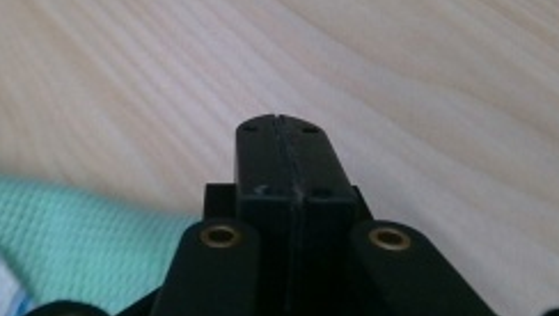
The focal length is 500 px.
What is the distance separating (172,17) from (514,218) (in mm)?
124

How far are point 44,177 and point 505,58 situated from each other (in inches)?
5.96

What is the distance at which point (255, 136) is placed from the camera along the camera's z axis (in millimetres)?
91

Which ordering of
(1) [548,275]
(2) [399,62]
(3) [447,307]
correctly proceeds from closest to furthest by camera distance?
(3) [447,307], (1) [548,275], (2) [399,62]

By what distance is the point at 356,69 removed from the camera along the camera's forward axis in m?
0.164

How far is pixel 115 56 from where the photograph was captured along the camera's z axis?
0.162m

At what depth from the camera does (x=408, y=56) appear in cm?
16.6

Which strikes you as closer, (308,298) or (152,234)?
(308,298)

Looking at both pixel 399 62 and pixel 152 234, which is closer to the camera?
pixel 152 234

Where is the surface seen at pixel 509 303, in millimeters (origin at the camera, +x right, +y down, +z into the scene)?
(60, 38, 142)

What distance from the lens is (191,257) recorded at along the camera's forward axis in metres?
0.065

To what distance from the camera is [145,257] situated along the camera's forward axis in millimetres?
133

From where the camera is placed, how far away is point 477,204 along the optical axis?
5.93 inches

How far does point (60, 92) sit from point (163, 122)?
0.037 metres

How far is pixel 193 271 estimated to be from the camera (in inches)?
2.45

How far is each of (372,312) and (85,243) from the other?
0.099m

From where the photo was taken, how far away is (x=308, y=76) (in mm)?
163

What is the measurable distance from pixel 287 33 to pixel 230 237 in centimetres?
11.1

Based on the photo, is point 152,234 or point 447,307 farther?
point 152,234

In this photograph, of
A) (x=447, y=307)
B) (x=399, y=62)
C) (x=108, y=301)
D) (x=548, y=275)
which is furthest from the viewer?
(x=399, y=62)

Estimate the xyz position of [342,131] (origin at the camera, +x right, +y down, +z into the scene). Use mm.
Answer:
(19, -8, 156)

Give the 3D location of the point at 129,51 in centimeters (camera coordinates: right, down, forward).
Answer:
(-5.1, -3.6, 16.3)

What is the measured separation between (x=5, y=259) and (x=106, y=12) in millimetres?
88
